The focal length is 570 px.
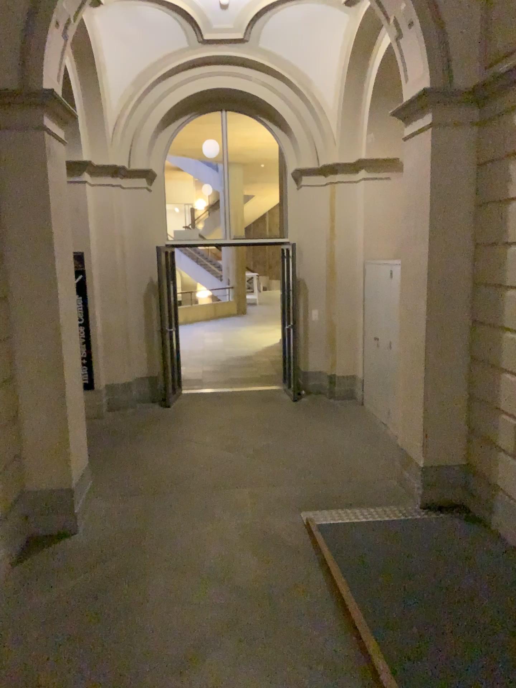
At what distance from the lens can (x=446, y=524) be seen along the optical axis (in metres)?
4.14

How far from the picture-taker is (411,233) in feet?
14.3

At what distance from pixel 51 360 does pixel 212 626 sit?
2107 mm

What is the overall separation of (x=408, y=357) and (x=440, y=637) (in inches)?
87.3

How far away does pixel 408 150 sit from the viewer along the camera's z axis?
14.1 ft

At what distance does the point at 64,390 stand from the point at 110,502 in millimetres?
1127

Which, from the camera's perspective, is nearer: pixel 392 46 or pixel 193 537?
pixel 193 537

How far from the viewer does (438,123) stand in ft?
13.4

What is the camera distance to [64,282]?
13.6 ft

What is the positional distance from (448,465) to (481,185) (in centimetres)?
212

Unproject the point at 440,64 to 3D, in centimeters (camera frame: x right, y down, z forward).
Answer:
(130, -193, 406)

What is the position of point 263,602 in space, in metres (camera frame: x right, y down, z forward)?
(0.04, 1.55, 3.35)

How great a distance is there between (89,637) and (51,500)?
133 cm

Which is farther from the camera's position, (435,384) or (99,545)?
(435,384)

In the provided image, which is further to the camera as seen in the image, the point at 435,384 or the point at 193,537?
the point at 435,384

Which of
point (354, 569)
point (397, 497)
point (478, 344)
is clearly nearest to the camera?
point (354, 569)

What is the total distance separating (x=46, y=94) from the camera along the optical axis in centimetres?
388

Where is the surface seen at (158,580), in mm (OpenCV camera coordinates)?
(-615, 1528, 3588)

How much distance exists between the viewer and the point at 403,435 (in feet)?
15.9

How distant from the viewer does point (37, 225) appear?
13.0 feet

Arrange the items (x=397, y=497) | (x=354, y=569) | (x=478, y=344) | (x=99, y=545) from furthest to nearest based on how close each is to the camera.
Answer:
1. (x=397, y=497)
2. (x=478, y=344)
3. (x=99, y=545)
4. (x=354, y=569)

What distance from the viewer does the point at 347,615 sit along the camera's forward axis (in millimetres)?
2965

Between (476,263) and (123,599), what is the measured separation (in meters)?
3.32
